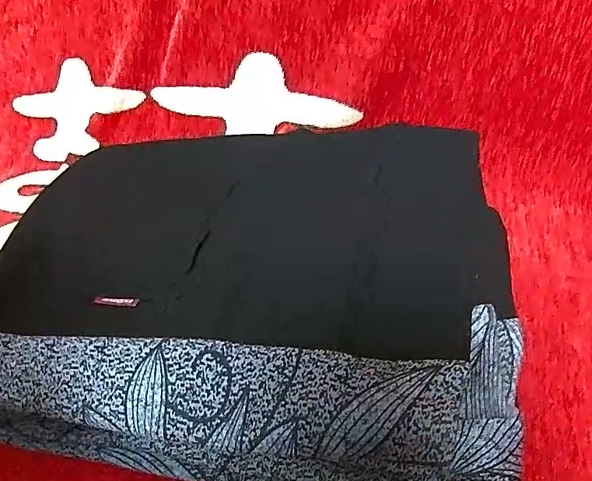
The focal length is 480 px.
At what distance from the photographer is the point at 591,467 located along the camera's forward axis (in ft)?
0.59

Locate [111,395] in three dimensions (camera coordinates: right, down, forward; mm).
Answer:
(-67, 51, 157)

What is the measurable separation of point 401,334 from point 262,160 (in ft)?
0.43

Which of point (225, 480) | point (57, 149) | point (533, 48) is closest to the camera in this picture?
point (225, 480)

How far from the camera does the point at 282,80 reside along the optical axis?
0.37m

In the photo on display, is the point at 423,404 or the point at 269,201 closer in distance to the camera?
the point at 423,404

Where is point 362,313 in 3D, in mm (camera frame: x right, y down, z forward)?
(25, 27, 178)

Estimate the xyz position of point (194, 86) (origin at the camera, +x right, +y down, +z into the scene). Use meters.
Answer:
(-0.085, -0.133, 0.386)

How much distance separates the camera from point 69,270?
0.22 metres

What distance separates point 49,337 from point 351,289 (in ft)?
0.41

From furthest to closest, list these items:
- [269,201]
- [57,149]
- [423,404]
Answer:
[57,149] > [269,201] > [423,404]

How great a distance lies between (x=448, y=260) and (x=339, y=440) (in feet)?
0.31

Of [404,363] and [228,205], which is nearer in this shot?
[404,363]

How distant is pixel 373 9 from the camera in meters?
0.34

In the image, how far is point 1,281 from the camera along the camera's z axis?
0.21 meters

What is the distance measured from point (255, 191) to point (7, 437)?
177 mm

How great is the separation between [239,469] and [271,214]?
0.12 metres

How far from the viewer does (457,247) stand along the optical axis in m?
0.20

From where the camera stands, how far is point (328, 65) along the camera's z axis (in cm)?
36.1

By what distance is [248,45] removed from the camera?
36.7 cm

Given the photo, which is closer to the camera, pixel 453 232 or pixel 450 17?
pixel 453 232

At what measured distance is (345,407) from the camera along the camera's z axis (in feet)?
0.47

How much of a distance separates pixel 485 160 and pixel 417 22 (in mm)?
122
